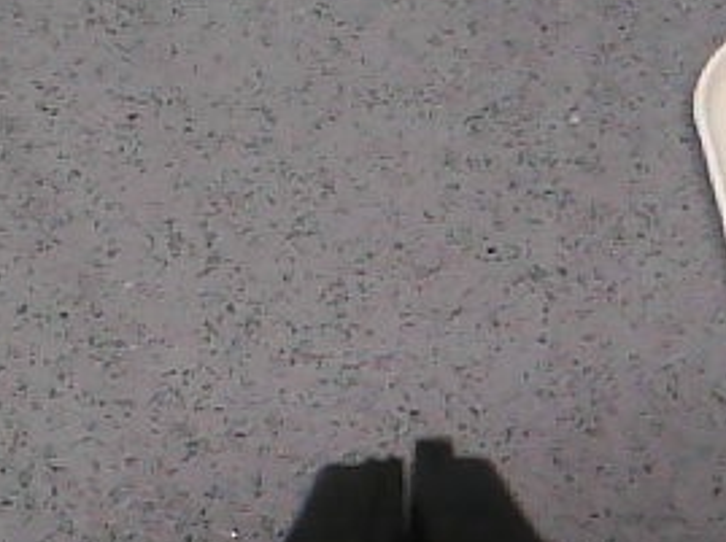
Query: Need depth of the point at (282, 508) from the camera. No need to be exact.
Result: 16 inches
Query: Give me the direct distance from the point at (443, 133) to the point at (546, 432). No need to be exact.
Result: 5 inches
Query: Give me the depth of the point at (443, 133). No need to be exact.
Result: 18 inches
